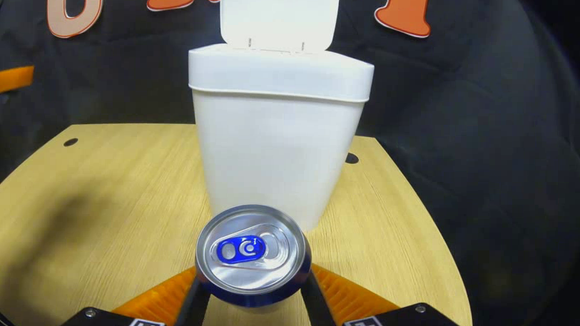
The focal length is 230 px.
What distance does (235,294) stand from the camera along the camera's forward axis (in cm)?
8.1

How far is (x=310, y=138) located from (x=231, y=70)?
107mm

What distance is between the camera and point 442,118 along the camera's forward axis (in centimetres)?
56.5

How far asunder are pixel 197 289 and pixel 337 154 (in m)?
0.21

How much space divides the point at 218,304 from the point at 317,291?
193 millimetres

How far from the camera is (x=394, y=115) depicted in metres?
0.61

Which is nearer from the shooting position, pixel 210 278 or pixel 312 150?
pixel 210 278

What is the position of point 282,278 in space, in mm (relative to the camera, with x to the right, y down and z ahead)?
(-1, 58, 89)

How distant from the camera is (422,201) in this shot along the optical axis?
0.66 metres

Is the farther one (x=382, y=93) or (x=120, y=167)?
(x=382, y=93)

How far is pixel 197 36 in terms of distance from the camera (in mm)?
411

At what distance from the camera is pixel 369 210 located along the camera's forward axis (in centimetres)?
39.6

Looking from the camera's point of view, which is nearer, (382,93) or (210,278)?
(210,278)

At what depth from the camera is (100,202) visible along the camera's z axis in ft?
1.00

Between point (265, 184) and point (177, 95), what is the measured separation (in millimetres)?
442

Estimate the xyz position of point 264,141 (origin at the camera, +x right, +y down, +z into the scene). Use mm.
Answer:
(-25, -25, 228)

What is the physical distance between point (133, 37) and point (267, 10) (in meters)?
0.35

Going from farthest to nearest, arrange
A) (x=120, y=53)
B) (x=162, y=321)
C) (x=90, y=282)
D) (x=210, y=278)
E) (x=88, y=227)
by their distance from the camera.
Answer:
(x=120, y=53), (x=88, y=227), (x=90, y=282), (x=210, y=278), (x=162, y=321)

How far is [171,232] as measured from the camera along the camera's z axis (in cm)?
29.5

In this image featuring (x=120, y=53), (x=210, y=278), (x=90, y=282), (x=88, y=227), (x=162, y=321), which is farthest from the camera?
(x=120, y=53)

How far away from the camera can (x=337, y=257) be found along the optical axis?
302 mm

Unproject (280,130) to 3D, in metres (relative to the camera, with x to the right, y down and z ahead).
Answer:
(-0.009, -0.036, 0.221)

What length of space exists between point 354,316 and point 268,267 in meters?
0.05
